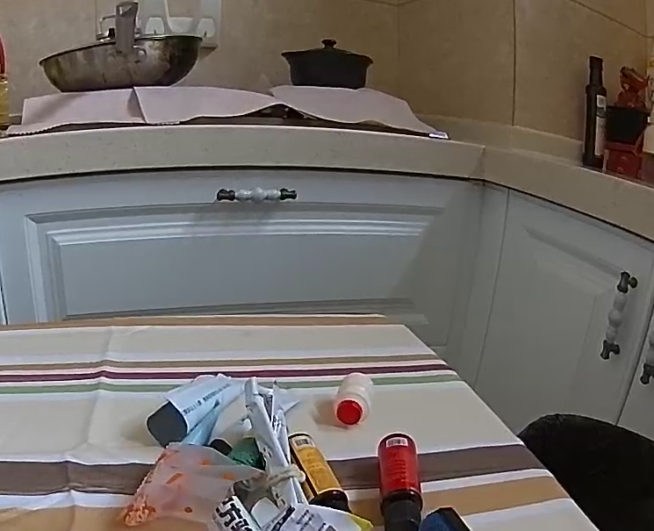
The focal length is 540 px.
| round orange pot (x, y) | not visible |
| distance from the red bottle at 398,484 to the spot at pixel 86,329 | 33.9 centimeters |
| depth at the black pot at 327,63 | 105.3 centimeters |
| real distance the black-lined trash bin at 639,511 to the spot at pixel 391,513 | 42.1 centimeters |
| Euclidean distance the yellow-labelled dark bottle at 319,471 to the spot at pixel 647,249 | 56.6 centimeters |
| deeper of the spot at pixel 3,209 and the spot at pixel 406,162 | the spot at pixel 406,162 |
